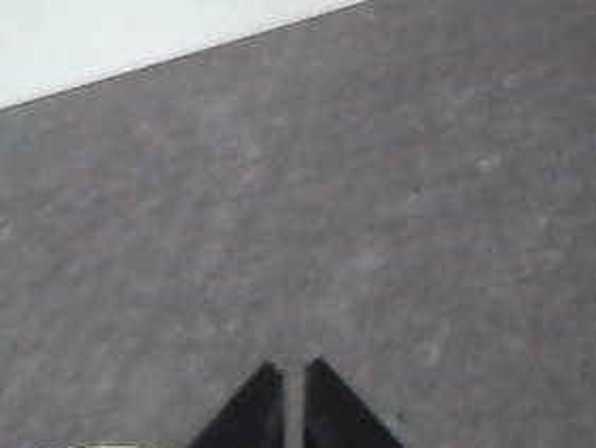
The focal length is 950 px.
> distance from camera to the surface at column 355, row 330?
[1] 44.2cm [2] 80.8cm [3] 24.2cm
1
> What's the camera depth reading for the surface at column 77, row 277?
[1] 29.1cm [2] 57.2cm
2
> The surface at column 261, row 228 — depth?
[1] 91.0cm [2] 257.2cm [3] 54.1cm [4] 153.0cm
3
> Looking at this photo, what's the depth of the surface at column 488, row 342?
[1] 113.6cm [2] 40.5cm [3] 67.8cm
2
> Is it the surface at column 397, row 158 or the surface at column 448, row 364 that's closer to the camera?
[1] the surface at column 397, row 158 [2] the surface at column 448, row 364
2
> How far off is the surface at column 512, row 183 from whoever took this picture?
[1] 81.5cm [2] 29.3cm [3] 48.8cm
3
